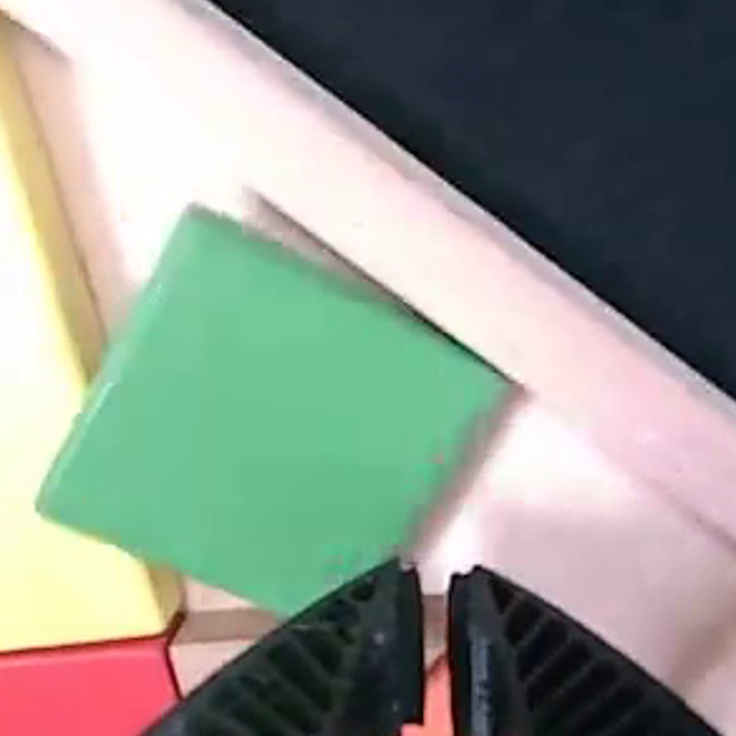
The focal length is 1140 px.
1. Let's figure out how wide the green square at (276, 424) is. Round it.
0.04 metres.
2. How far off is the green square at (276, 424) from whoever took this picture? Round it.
0.12 metres.
